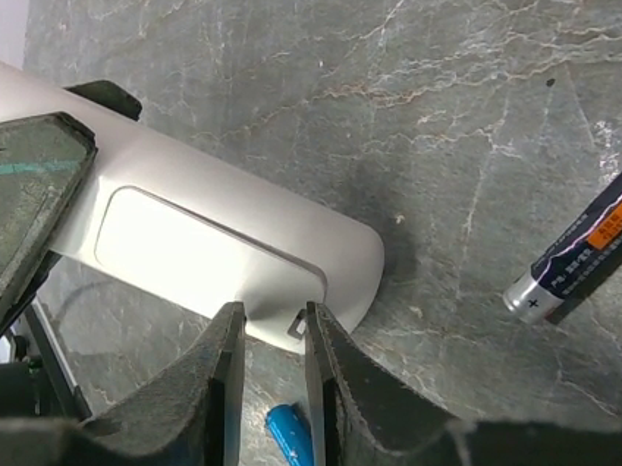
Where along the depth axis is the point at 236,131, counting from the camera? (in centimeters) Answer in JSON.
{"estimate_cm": 23.1}
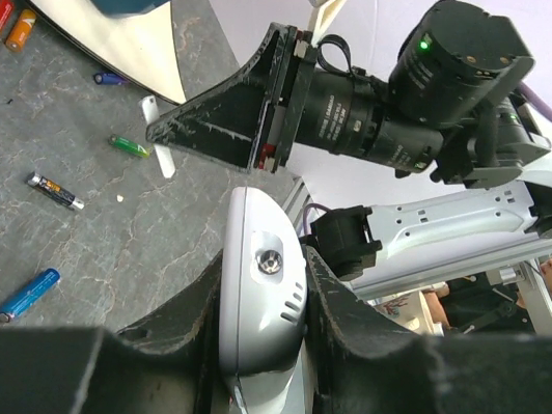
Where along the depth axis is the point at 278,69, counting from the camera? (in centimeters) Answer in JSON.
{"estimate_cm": 25.3}
